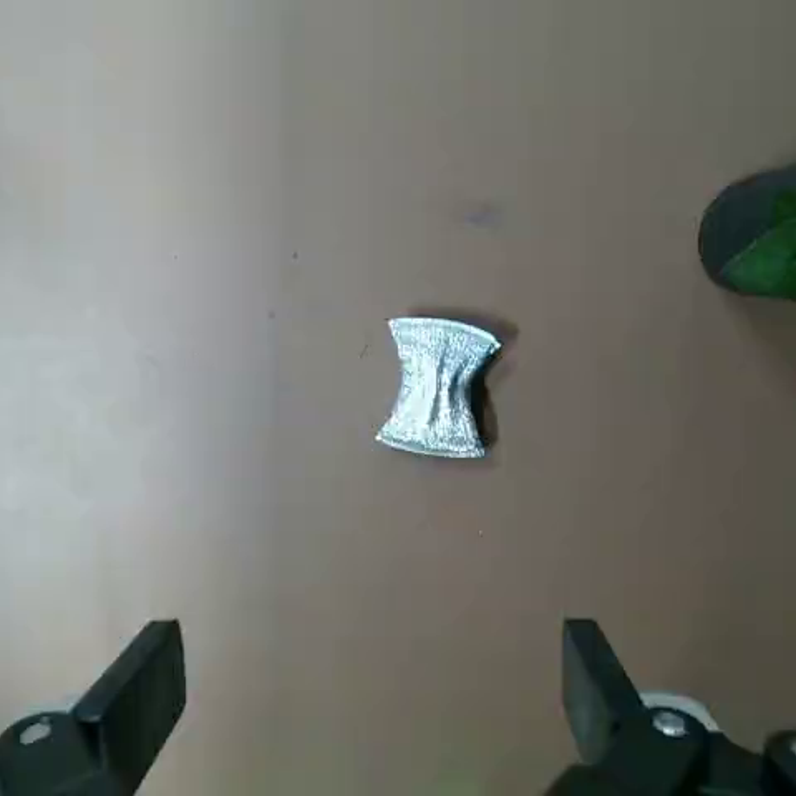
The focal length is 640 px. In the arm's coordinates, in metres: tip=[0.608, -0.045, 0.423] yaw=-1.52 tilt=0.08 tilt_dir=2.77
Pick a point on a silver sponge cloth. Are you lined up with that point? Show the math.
Silver sponge cloth: pixel (441, 352)
Where the gripper would land: (420, 375)
Offset right in the image ≈ 0.019 m
Offset up in the image ≈ 0.021 m
Image right, in the arm's axes = (cos(yaw), sin(yaw)) = (cos(-1.52), sin(-1.52)) = (0.051, -0.999)
Image up, in the arm's axes = (-sin(yaw), cos(yaw)) = (0.999, 0.051)
Move = offset right · image right + offset up · image up = 0.019 · (0.051, -0.999) + 0.021 · (0.999, 0.051) = (0.022, -0.018) m
Target = tip + move = (0.608, -0.045) + (0.022, -0.018) = (0.630, -0.063) m
Distance to move = √(0.022² + (-0.018)²) = 0.028 m
Lined up (within 0.02 m)? 0.028 ≥ 0.02, so no
